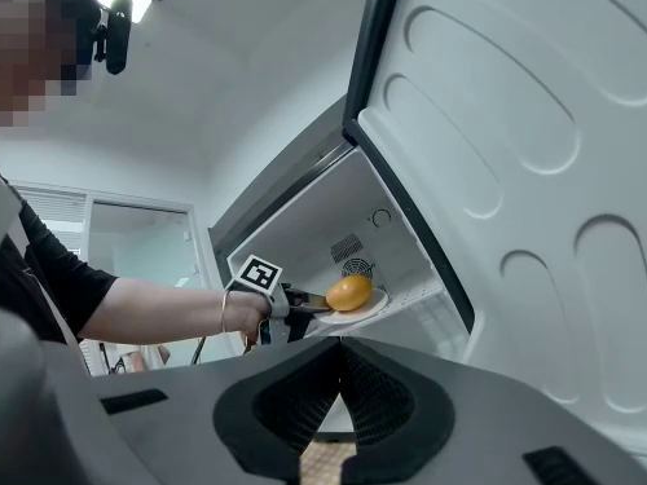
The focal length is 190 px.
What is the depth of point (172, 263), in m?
1.387
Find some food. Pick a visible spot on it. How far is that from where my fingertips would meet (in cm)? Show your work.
Where the fingertips would meet: at (326, 335), depth ≈ 10.7 cm
Food: at (352, 292), depth ≈ 35.3 cm
Forward = object depth − fingertip depth = 35.3 − 10.7 = 24.6 cm
Right of the fingertips ≈ 3.2 cm
Down from the fingertips ≈ 3.9 cm
Distance = √(forward² + right² + down²) = √(24.6² + 3.2² + 3.9²) = 25.1 cm
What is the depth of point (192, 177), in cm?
179.9
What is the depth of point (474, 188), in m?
0.119
